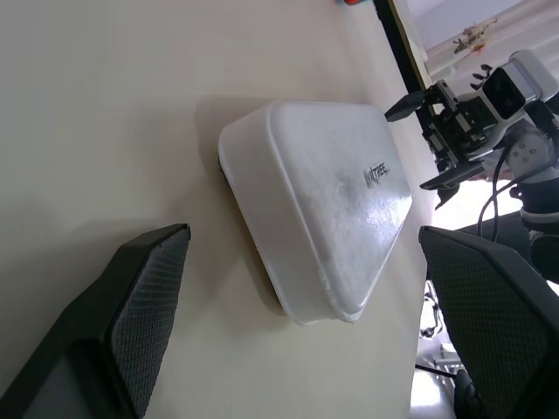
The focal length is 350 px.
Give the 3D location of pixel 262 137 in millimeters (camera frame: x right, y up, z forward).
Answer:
(-5, 23, 109)

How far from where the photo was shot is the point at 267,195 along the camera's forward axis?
0.369 feet

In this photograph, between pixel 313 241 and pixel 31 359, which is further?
pixel 313 241

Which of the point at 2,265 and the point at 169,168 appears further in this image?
the point at 169,168

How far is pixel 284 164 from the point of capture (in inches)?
4.31

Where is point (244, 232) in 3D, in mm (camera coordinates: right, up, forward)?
(-13, -8, 133)

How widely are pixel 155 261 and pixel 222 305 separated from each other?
0.142 ft

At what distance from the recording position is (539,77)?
279 millimetres

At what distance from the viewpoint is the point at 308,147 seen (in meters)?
0.12

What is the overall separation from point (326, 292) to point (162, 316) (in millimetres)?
53

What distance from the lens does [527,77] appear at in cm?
27.9

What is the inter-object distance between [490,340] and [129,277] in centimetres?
7.2

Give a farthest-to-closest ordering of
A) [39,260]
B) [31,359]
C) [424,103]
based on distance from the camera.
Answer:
[424,103] > [39,260] > [31,359]

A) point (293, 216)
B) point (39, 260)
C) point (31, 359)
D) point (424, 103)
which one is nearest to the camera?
point (31, 359)

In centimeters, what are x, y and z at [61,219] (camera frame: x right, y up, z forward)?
(-5.2, -0.2, 8.1)

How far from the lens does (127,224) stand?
3.71 inches

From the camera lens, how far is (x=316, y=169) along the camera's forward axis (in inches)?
4.75

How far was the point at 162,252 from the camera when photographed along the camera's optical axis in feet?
0.26

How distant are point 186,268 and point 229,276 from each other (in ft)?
0.06

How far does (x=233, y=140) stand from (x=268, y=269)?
1.80 inches

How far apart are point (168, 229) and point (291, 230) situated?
0.04 m

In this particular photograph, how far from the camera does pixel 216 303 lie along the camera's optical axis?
110 millimetres

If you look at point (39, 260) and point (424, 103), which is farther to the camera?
point (424, 103)
